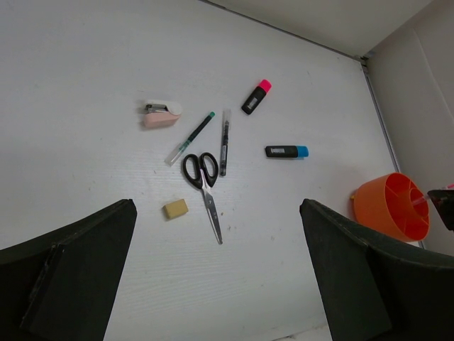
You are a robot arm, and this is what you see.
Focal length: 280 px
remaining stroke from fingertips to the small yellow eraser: 145 millimeters.
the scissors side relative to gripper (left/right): Left.
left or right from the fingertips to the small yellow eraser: Left.
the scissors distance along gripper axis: 206 millimeters.
